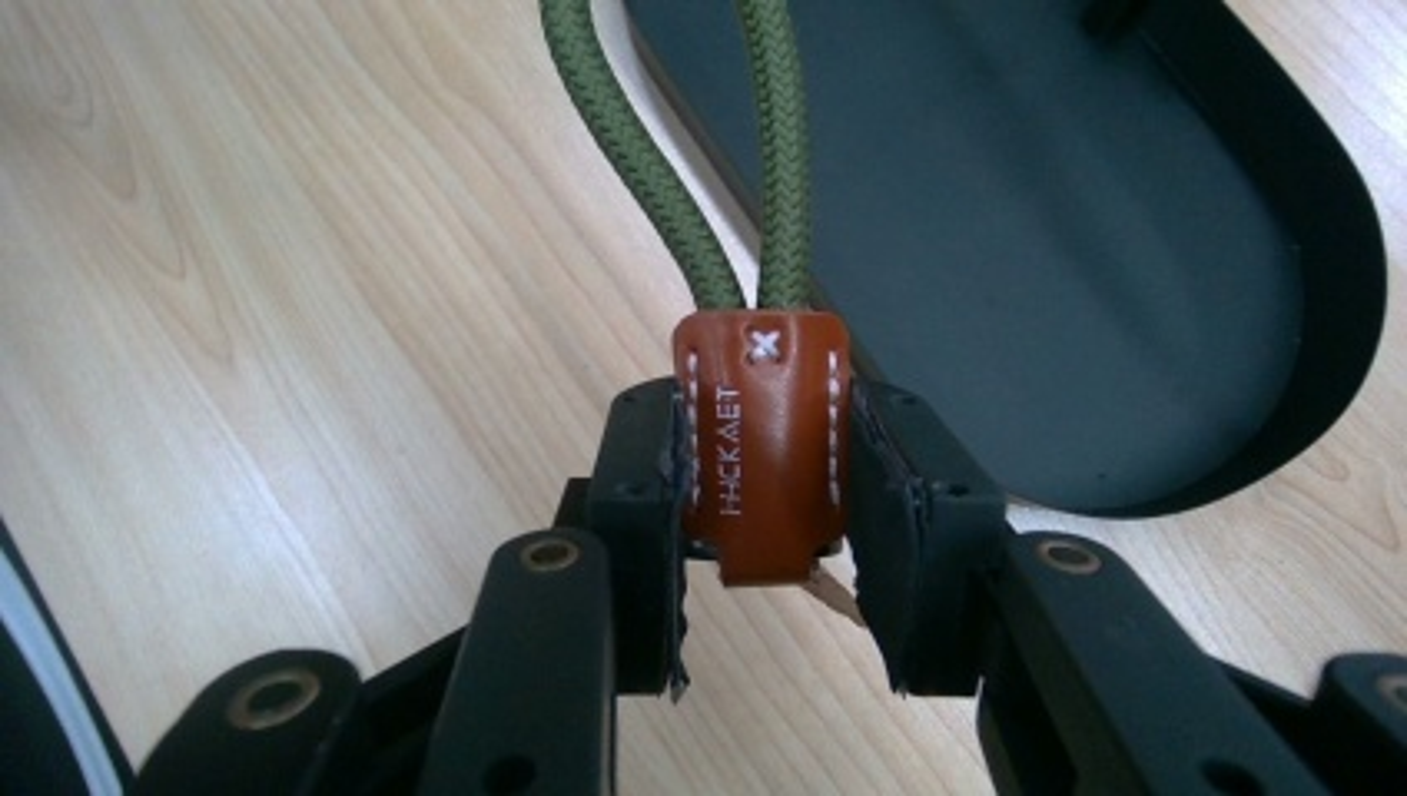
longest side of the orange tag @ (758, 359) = 3.2 centimeters.
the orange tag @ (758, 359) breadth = 1.9 centimeters.
